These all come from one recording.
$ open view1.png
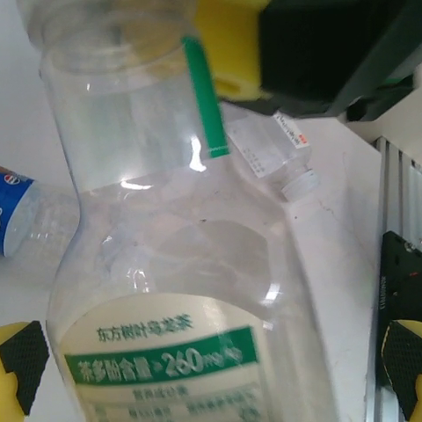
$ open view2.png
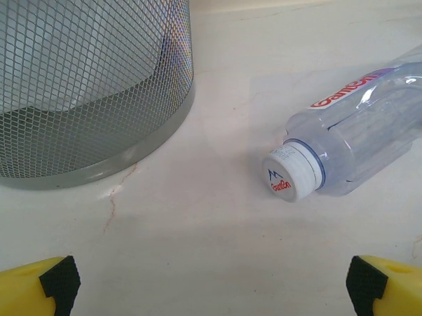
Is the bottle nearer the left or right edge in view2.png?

Right

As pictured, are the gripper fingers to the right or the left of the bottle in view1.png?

Left

